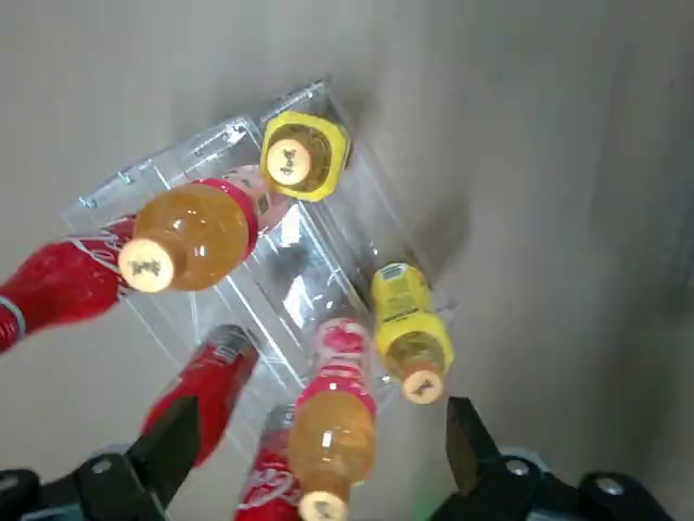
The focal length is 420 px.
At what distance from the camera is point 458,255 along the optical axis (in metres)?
0.51

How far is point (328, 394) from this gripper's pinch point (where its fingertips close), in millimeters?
171

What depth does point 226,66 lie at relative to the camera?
454mm

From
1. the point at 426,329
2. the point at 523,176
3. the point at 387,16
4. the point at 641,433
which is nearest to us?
the point at 426,329

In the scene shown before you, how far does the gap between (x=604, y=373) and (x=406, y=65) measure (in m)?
0.46

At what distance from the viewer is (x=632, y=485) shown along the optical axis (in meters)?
0.09

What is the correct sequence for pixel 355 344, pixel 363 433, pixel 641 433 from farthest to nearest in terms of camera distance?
pixel 641 433, pixel 355 344, pixel 363 433

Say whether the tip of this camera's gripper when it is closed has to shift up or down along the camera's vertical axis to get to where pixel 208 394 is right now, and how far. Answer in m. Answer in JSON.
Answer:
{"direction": "down", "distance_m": 0.039}

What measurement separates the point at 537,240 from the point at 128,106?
0.49 m

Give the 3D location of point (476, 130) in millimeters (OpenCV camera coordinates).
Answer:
(141, -150, 463)

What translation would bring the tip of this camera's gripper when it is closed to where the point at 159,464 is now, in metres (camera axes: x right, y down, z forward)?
(-0.042, 0.002, -0.044)

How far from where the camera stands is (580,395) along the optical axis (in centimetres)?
55.4

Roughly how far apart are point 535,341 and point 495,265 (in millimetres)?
117

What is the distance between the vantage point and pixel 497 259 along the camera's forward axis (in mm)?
505

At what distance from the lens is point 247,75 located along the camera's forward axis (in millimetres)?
456

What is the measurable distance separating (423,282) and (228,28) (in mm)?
346

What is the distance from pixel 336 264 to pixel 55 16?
15.76 inches

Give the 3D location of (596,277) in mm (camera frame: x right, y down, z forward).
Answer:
(300, 13, 506)

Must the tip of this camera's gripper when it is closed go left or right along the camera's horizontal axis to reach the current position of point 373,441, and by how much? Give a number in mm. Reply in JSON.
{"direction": "right", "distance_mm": 26}

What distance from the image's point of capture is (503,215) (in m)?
0.49

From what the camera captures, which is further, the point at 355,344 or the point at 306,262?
the point at 306,262

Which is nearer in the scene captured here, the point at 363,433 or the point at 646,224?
the point at 363,433

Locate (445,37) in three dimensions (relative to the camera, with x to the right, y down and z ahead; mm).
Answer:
(101, -240, 437)

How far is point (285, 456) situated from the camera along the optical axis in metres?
0.34

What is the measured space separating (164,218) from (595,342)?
1.729 ft

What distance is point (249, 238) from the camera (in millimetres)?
287
